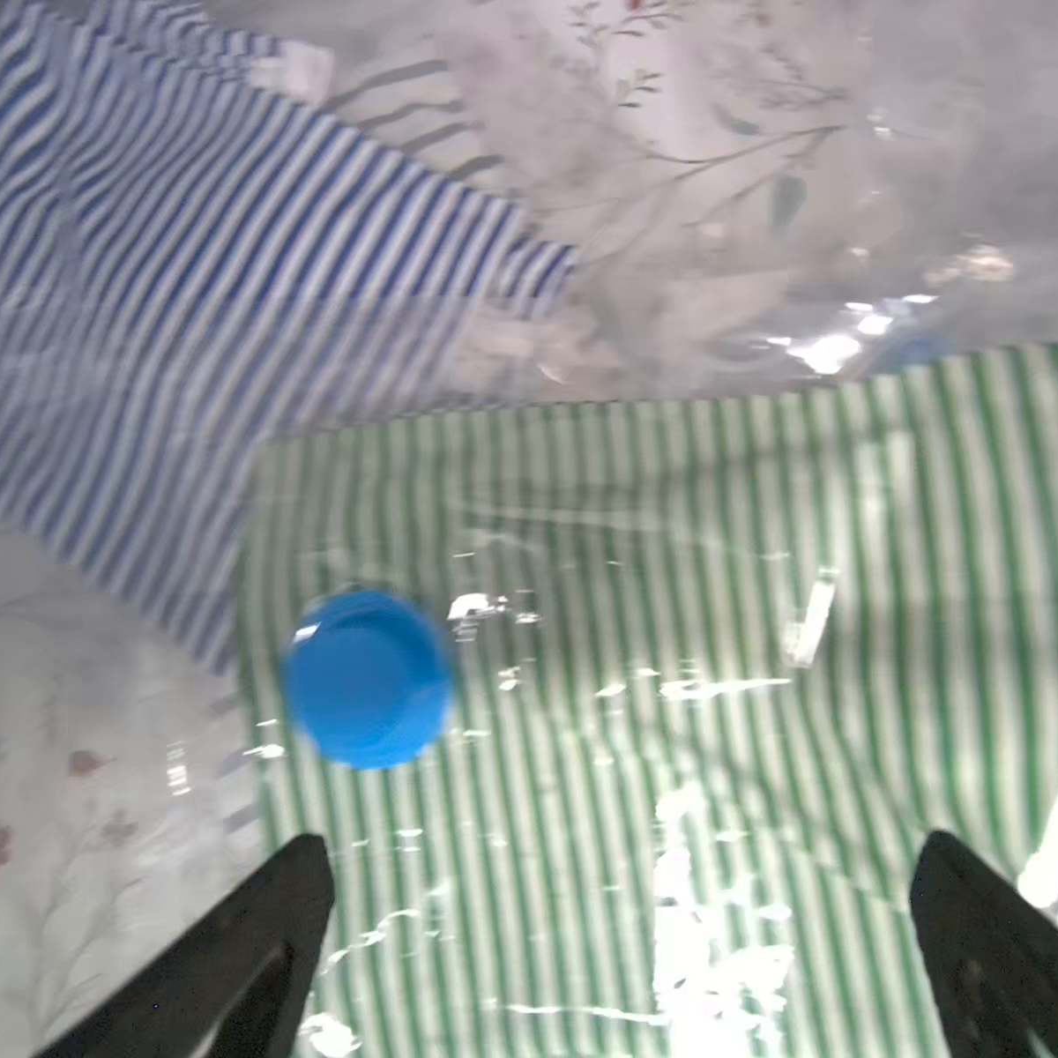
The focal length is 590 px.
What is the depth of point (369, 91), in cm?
26.7
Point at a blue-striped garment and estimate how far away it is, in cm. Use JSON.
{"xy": [138, 273], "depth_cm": 24.9}
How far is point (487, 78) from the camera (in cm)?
27.2
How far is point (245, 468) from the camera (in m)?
0.23
